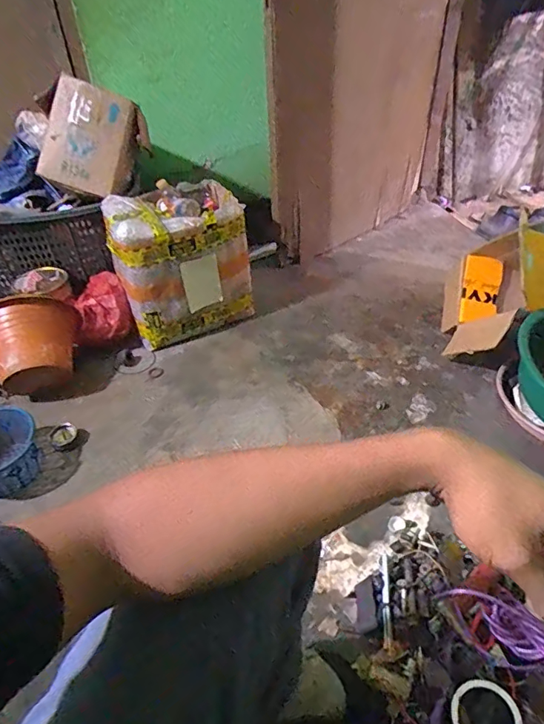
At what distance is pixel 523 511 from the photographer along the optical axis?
0.275 meters

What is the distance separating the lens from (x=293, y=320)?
135.4 centimetres

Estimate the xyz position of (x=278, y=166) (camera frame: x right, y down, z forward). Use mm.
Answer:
(19, -585, 1423)

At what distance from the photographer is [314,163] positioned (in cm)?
149.6

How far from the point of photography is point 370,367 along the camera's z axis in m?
1.201

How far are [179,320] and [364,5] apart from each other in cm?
98.7

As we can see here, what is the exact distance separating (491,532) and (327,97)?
56.17 inches

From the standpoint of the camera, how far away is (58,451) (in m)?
1.032

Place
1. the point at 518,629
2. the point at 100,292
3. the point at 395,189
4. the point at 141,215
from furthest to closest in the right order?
the point at 395,189, the point at 100,292, the point at 141,215, the point at 518,629

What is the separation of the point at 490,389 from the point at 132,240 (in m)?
0.888

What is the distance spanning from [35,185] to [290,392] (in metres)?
0.854

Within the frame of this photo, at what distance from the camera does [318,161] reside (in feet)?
4.919

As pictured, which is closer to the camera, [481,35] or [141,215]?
[141,215]

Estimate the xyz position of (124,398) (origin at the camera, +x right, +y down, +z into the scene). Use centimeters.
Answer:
(-35.7, 8.9, 115.2)

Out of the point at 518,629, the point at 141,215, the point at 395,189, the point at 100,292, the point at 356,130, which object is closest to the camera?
the point at 518,629

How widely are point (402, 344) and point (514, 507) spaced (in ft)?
3.380

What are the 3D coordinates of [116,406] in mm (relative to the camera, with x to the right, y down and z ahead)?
(-373, 106, 1141)

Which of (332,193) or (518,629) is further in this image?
(332,193)

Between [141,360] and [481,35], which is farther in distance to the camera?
[481,35]

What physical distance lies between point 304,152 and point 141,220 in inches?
24.50

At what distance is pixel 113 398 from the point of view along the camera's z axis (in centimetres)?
114.8

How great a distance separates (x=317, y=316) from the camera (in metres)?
1.372

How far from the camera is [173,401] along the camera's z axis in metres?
1.144
